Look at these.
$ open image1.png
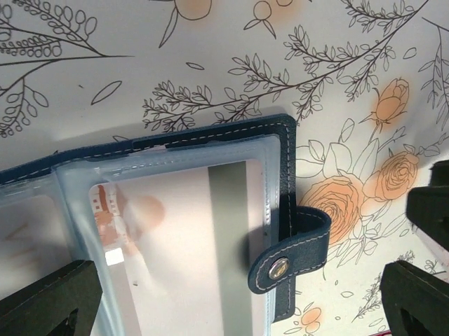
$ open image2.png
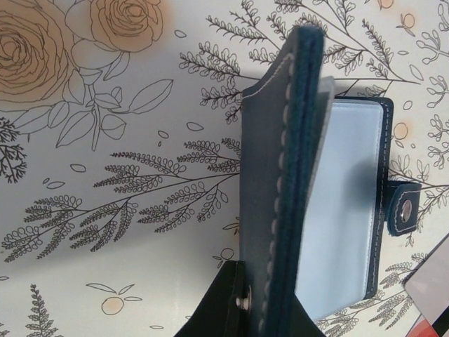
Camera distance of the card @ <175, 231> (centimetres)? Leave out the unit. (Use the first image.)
10.2
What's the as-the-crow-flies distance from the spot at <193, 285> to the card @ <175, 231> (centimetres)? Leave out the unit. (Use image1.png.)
2.5
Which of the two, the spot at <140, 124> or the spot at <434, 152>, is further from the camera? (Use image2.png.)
spot at <434, 152>
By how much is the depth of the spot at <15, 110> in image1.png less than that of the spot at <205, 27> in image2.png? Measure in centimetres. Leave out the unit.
3.8
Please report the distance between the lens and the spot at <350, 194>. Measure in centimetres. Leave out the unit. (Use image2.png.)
13.1
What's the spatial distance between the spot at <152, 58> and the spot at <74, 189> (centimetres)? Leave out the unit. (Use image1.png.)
4.5
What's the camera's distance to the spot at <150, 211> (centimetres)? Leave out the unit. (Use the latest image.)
12.8
